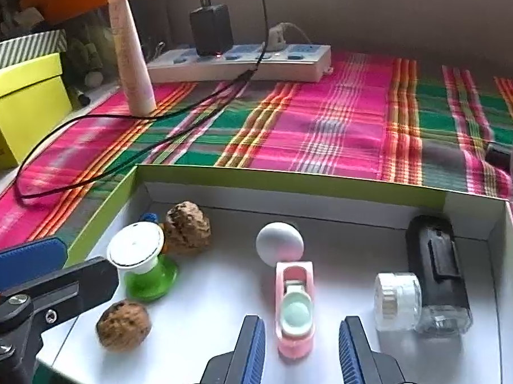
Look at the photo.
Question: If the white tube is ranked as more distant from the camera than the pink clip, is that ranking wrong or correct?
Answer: correct

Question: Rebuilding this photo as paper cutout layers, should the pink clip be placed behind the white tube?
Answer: no

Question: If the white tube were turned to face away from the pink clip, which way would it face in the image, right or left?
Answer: left

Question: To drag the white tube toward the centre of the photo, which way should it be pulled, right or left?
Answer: right

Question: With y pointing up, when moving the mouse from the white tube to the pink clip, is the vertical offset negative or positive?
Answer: negative

